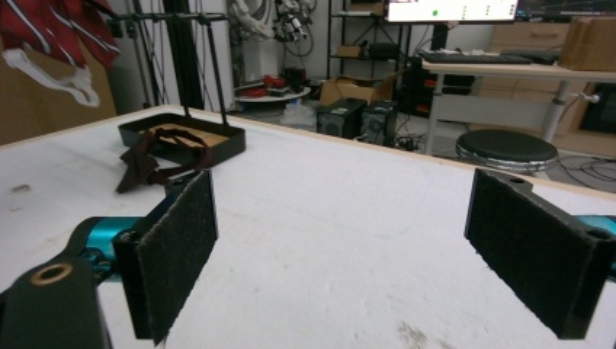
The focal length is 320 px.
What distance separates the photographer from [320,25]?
10.718ft

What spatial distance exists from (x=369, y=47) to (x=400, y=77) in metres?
0.444

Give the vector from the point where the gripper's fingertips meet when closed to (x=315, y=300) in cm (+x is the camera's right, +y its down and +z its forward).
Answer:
(-0.3, 8.7, 12.1)

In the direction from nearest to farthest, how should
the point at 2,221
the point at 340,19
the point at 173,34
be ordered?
the point at 2,221 < the point at 173,34 < the point at 340,19

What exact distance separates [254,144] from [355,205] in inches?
9.01

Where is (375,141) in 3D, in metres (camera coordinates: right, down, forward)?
(0.391, -0.185, 1.839)

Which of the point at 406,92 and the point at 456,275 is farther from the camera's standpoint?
the point at 406,92

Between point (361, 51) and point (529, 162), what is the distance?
91.01 inches

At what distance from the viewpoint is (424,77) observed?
2664mm

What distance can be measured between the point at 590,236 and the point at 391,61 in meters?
3.272

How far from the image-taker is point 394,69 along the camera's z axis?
298.2 centimetres

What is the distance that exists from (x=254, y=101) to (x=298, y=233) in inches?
107.11

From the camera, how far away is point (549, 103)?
5.222 ft

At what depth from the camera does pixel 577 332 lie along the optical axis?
0.068 meters

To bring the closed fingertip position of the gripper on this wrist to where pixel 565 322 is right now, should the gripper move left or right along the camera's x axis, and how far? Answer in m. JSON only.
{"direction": "right", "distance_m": 0.046}

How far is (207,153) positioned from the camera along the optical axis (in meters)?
0.395

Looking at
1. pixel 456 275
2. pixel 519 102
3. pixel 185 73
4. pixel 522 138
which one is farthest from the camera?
pixel 519 102

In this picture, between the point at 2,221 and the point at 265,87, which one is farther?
the point at 265,87

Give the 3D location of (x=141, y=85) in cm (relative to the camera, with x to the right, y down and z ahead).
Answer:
(-108.2, -57.4, 203.8)

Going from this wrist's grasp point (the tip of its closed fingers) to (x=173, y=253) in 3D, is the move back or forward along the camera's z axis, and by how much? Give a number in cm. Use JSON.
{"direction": "back", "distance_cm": 3.8}

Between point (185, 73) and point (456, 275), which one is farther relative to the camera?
point (185, 73)

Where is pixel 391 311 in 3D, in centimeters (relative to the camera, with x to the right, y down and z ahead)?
(5.9, 9.8, 22.4)

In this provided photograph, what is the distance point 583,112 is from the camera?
194.6 cm

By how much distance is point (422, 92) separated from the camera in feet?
8.920

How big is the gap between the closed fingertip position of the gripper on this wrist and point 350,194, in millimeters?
260

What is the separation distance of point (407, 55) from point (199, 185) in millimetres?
3163

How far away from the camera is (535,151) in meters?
1.047
